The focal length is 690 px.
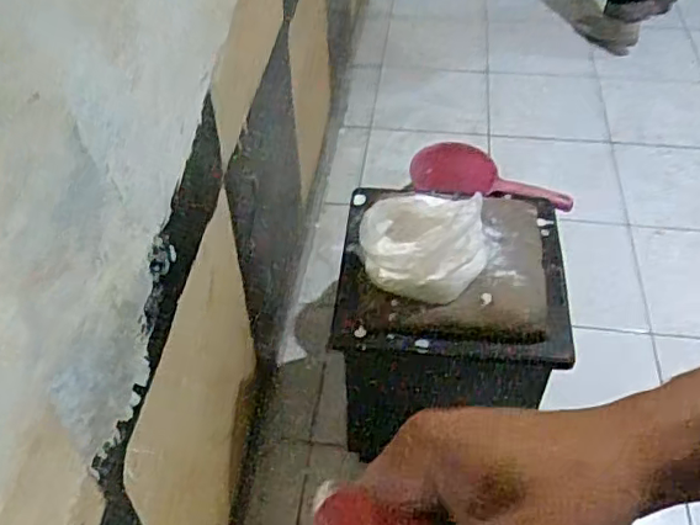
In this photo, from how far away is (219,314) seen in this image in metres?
0.96

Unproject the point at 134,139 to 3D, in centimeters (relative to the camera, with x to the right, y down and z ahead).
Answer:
(-17.8, -10.2, 57.0)

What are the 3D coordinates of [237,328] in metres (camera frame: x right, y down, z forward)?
(-0.161, 0.094, 0.982)

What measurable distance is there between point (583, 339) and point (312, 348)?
1.757 ft

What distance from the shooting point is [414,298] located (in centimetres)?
81.9

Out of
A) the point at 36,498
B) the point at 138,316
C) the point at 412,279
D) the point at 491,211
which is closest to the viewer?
the point at 36,498

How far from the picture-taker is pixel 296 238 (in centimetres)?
140.1

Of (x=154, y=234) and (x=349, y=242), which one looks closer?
(x=154, y=234)

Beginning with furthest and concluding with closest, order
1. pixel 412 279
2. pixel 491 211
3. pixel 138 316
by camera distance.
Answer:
1. pixel 491 211
2. pixel 412 279
3. pixel 138 316

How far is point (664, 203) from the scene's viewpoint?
1569 millimetres

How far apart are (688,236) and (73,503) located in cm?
146.8

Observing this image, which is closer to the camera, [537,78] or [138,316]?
[138,316]

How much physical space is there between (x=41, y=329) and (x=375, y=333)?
457 millimetres

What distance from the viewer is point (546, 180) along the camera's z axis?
1.84 meters

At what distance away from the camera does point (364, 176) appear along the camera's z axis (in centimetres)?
155.2

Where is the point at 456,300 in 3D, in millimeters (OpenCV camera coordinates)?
(127, 45, 817)

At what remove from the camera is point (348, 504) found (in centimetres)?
24.8

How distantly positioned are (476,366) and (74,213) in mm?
523

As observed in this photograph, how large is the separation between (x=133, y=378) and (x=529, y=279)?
0.50 m

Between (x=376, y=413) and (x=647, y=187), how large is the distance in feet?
3.65

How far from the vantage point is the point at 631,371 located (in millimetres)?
1427

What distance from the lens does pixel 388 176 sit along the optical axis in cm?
155.8

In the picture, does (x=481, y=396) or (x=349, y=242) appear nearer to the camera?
(x=481, y=396)
